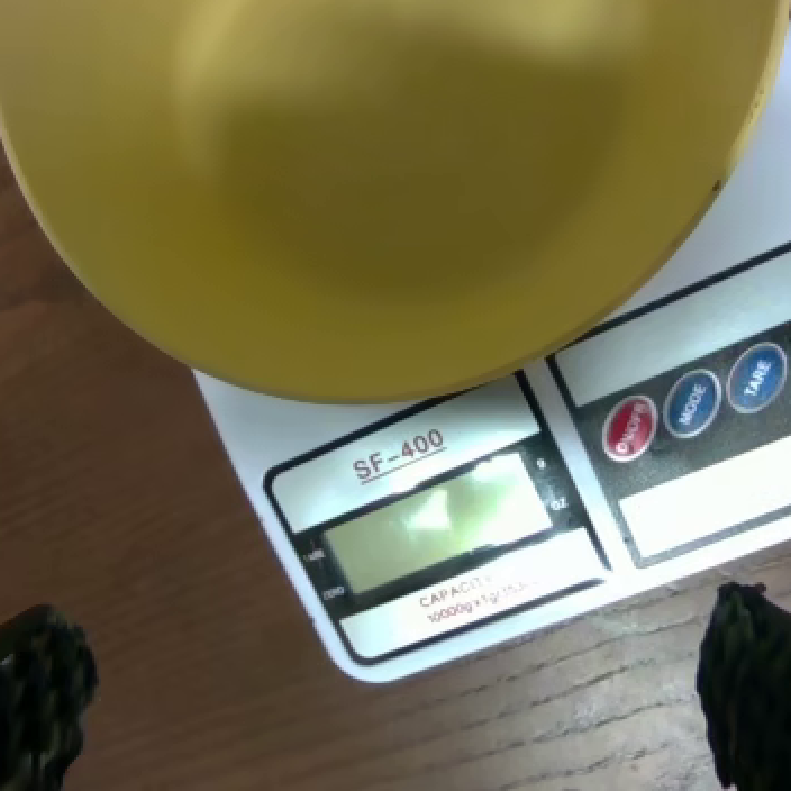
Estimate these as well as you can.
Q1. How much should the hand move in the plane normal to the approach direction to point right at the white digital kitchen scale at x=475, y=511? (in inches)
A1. Move 0.8 in right and 1.1 in down.

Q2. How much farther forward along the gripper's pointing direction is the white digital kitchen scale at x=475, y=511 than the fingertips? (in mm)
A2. I'd say 70 mm.

